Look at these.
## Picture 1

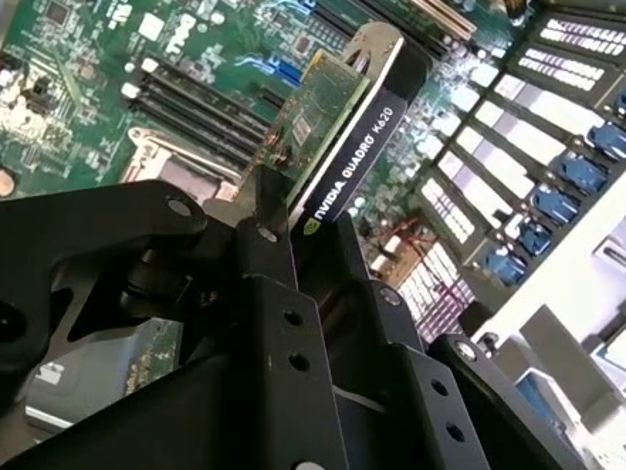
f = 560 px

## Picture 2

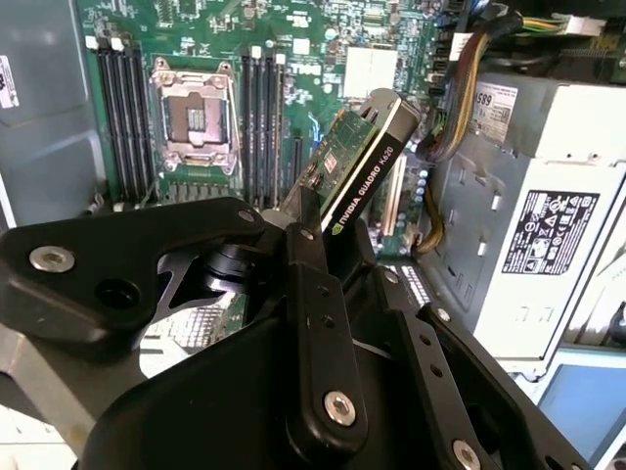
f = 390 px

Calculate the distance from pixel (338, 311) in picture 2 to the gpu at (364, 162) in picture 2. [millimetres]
About 64 mm, straight-line.
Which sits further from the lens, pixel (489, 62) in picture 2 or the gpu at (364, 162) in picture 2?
Pixel (489, 62) in picture 2, I'd say.
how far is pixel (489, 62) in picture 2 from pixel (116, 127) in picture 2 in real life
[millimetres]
Approximately 328 mm.
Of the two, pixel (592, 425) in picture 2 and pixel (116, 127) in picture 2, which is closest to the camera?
Pixel (116, 127) in picture 2 is nearer.
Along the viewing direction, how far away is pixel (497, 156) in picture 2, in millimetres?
That's 285 mm.
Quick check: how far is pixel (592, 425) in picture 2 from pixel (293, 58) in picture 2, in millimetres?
It comes to 668 mm.
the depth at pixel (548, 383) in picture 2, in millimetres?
529 mm or so.
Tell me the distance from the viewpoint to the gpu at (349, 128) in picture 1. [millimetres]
Roughly 131 mm.
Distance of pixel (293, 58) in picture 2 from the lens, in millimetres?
The camera is 341 mm from pixel (293, 58) in picture 2.
